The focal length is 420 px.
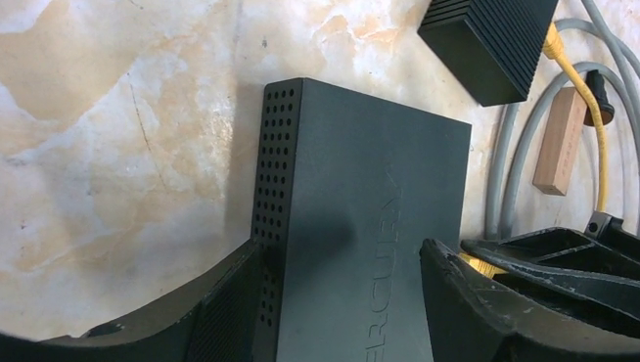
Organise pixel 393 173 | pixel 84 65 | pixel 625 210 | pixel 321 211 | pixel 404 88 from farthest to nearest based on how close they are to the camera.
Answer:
pixel 625 210 → pixel 404 88 → pixel 393 173 → pixel 321 211 → pixel 84 65

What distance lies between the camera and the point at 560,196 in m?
0.321

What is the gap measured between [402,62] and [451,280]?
5.10 inches

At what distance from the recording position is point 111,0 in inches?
5.11

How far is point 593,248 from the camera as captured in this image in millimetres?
232

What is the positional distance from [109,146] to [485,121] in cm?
20.4

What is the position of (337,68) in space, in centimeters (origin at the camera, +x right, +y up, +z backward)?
(0.8, 4.7, -18.1)

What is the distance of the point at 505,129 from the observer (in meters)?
0.254

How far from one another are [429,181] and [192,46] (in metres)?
0.109

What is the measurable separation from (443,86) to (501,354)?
0.175 m

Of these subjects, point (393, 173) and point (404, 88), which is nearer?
point (393, 173)

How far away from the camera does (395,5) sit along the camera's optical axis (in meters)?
0.199

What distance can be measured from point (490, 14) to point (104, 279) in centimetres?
19.7

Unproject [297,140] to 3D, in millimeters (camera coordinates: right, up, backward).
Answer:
(-7, 13, -142)

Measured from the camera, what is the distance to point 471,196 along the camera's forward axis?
0.247m

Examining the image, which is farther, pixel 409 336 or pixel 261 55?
pixel 409 336

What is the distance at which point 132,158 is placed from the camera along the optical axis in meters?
0.136

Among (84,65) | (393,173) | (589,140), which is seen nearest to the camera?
(84,65)

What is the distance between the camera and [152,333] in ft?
0.232

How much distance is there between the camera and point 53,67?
12.2cm

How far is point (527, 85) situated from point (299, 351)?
181mm

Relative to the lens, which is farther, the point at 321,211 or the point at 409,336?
the point at 409,336

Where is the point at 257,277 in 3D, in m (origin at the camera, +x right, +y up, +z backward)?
(-0.020, -0.031, -0.134)
